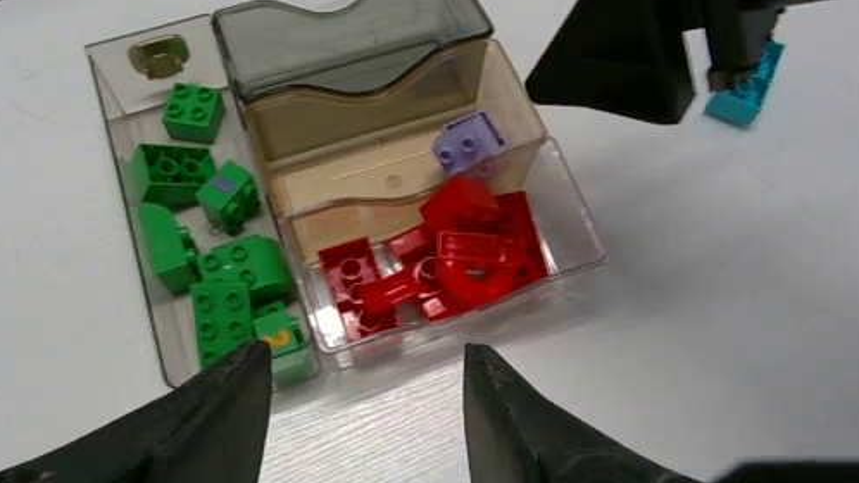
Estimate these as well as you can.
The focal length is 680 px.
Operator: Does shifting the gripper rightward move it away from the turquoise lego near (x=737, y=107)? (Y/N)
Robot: N
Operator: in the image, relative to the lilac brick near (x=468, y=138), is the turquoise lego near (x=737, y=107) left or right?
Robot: right
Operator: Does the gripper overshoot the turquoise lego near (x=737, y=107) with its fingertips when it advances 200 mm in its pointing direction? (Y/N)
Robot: N
